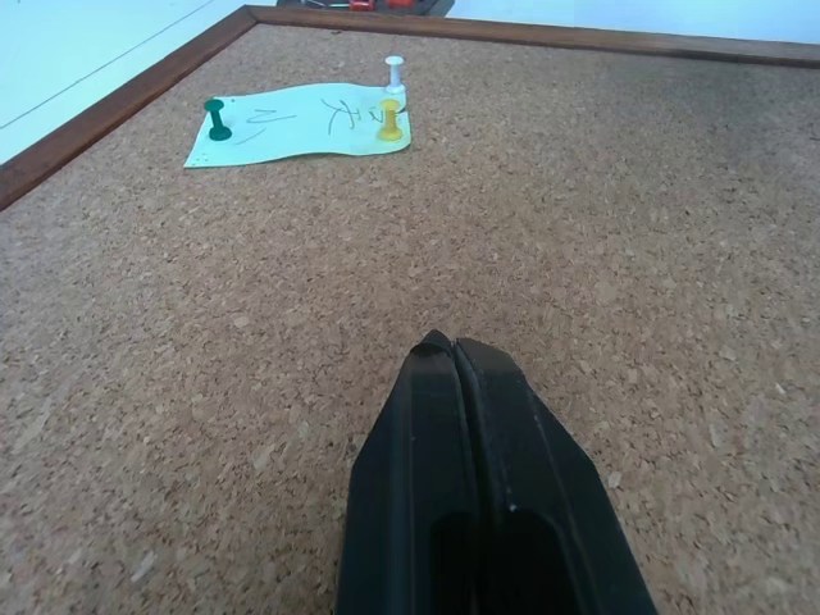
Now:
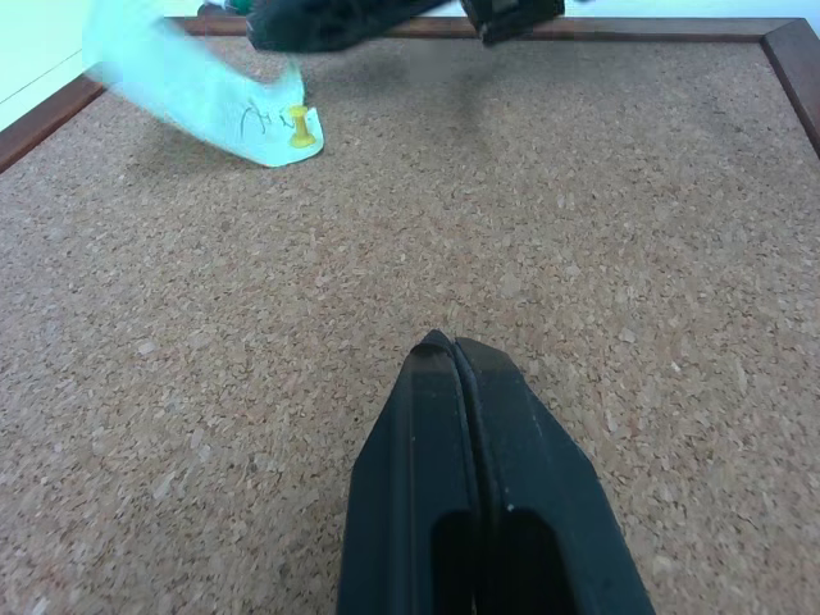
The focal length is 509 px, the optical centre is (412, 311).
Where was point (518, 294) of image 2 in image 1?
[612, 301]
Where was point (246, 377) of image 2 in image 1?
[342, 358]
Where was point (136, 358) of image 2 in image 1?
[231, 330]
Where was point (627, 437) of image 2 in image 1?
[729, 453]
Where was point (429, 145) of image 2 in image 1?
[517, 148]
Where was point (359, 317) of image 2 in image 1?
[453, 310]
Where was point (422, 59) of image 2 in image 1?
[506, 64]
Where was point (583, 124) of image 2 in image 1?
[673, 140]
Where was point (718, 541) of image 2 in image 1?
out of view
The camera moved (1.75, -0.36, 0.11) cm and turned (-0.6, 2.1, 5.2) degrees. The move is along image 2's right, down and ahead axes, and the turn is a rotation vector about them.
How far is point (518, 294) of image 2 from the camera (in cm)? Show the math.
Same point in image 1: (612, 301)
Lens distortion: small
Without the rotation = (612, 301) rotated by (0.6, -2.1, -5.2) degrees = (589, 279)
Shift in x = 589 - 518 = 71 px
Pixels from centre = 589 - 412 = 177 px
Depth = (focal length * move right - pixels from centre * move ahead) / shift = (509 * 1.75 - 177 * 0.11) / 71 = (890.75 - 19.47) / 71 = 871.28 / 71 = 12.3 cm
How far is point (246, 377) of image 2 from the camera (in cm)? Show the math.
Same point in image 1: (342, 358)
Lens distortion: small
Without the rotation = (342, 358) rotated by (0.6, -2.1, -5.2) degrees = (327, 360)
Shift in x = 327 - 246 = 81 px
Pixels from centre = 327 - 412 = -85 px
Depth = (focal length * move right - pixels from centre * move ahead) / shift = (509 * 1.75 - (-85) * 0.11) / 81 = (890.75 - (-9.35)) / 81 = 900.1 / 81 = 11.1 cm
